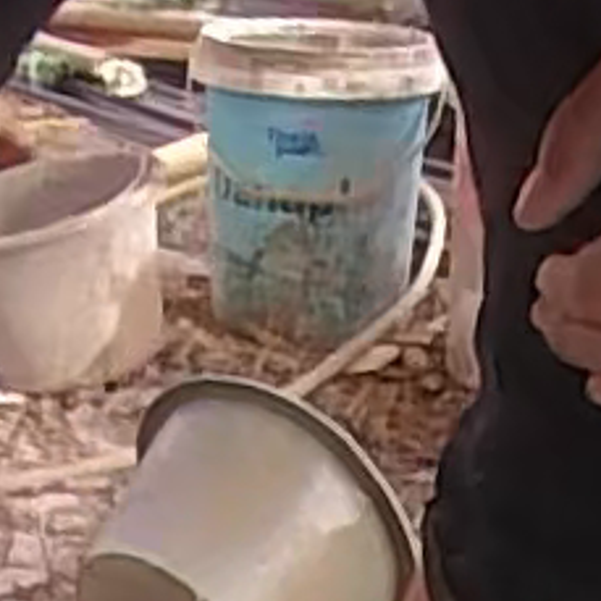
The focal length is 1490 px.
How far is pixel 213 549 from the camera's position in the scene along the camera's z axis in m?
1.035

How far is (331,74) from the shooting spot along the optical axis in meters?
1.770

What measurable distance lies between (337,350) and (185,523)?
749 millimetres

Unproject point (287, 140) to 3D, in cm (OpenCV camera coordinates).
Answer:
(-1.6, -19.0, 182.1)

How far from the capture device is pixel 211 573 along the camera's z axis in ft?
3.351

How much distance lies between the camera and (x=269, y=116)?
6.009 feet

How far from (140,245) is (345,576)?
25.44 inches

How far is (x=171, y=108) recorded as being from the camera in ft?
8.857

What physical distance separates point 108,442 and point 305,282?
389 mm

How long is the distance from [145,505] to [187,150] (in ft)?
3.806

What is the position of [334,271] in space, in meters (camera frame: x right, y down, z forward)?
(0.042, -0.034, 1.839)

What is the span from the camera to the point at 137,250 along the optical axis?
164.4 cm

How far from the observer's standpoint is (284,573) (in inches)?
41.54

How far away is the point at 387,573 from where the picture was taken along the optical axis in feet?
3.660

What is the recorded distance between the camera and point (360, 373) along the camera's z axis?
174.2 cm

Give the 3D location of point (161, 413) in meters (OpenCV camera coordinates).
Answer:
(-0.110, 0.089, 1.180)
